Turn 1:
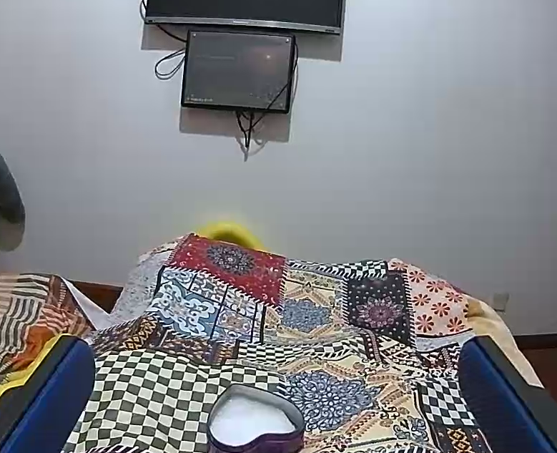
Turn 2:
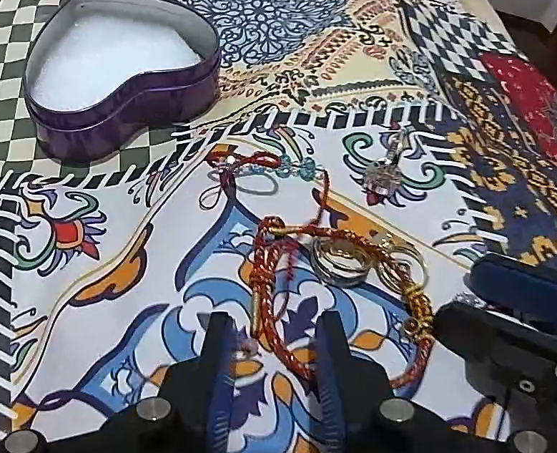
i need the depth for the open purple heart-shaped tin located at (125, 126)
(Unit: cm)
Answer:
approximately 20 centimeters
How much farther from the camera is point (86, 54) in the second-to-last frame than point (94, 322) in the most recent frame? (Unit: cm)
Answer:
139 centimeters
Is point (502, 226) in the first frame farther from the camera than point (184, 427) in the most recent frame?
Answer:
yep
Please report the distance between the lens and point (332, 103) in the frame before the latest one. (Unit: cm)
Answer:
approximately 158 centimeters
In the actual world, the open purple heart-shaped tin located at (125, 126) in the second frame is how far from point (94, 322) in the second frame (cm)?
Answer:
approximately 10 centimeters
